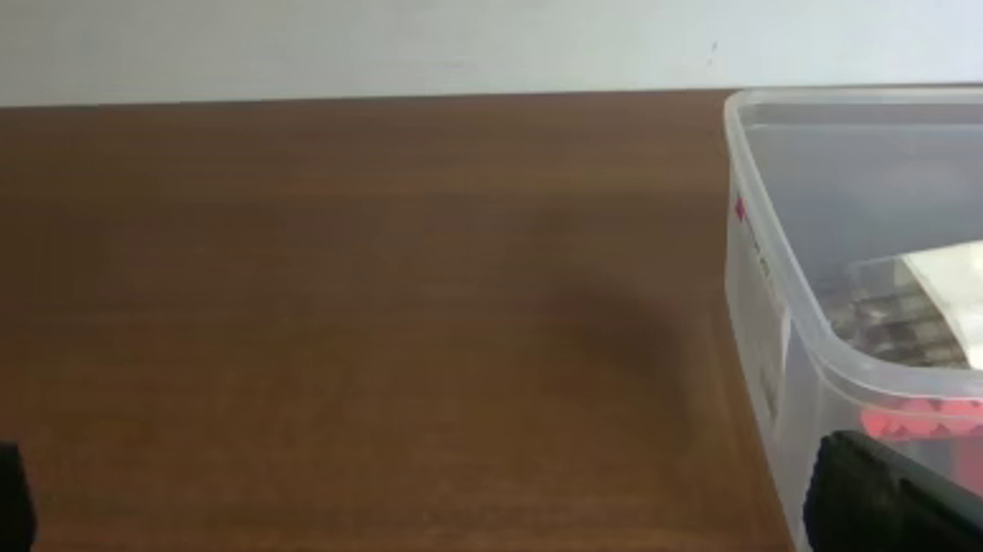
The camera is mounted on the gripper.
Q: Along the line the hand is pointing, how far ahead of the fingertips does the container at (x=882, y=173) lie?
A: About 257 millimetres.
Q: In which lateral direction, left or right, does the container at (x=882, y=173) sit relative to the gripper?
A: Hmm, right.
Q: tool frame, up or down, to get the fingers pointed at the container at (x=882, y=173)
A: Move the gripper down.
